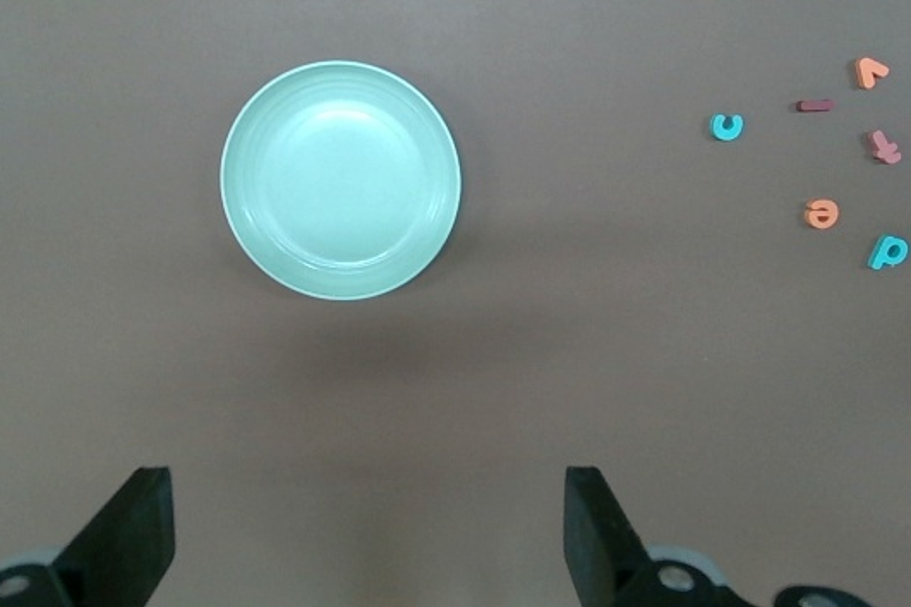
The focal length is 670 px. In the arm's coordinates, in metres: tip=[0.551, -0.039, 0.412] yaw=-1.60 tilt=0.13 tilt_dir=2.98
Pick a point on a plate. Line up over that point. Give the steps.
Plate: at (340, 163)
Going straight down, the gripper lands at: (407, 196)
Gap right in the picture ≈ -0.057 m
Gap up in the picture ≈ 0.029 m
Picture right, in the arm's axes = (cos(yaw), sin(yaw)) = (cos(-1.60), sin(-1.60)) = (-0.029, -1.000)
Picture up, in the arm's axes = (-sin(yaw), cos(yaw)) = (1.000, -0.029)
Move = gap right · picture right + gap up · picture up = -0.057 · (-0.029, -1.000) + 0.029 · (1.000, -0.029) = (0.031, 0.056) m
Target = tip + move = (0.551, -0.039) + (0.031, 0.056) = (0.582, 0.017) m
Length of the move = √(0.031² + 0.056²) = 0.064 m
Lined up already (within 0.02 m)? 0.064 ≥ 0.02, so no
